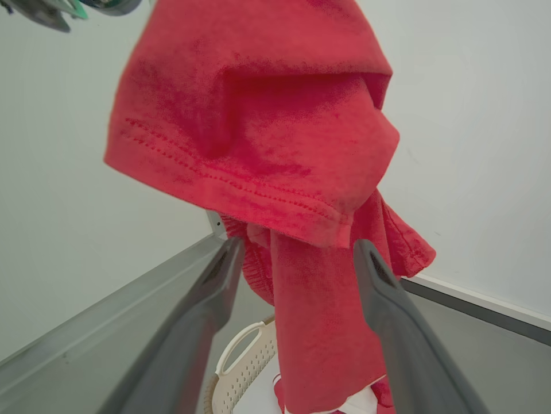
[request] depth check: the hanging garment at x=257, y=126 vs the spot at x=481, y=283, which is farther
[A] the spot at x=481, y=283
[B] the hanging garment at x=257, y=126
[reply] [A]
[request] The spot at x=454, y=201 is how far from the camera?
[A] 94.2 cm
[B] 53.1 cm
[reply] [B]
[request] Depth reading at the spot at x=450, y=48?
[A] 70.5 cm
[B] 113.0 cm
[C] 44.0 cm
[reply] [C]
